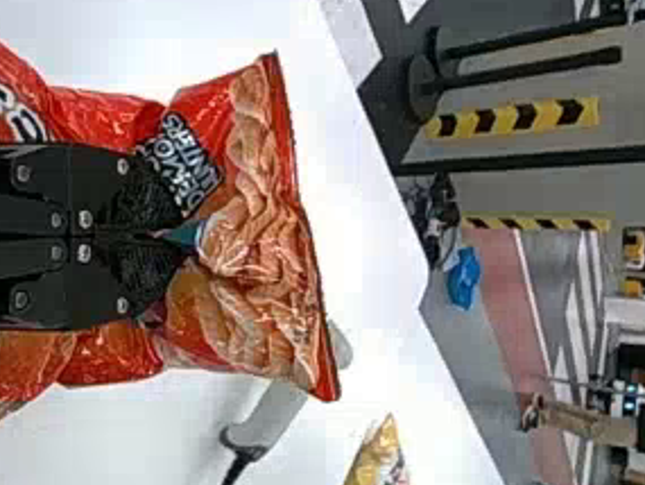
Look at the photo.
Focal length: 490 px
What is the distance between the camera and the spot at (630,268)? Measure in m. Approx. 9.71 m.
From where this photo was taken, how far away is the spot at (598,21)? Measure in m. Approx. 2.19 m.
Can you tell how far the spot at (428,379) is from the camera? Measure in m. Approx. 0.91 m.
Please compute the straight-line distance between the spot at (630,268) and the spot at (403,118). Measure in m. Approx. 9.47 m.
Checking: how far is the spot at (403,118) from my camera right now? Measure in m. Approx. 2.34 m.
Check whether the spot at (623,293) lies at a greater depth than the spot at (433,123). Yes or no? Yes.
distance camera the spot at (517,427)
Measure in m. Approx. 4.18 m.
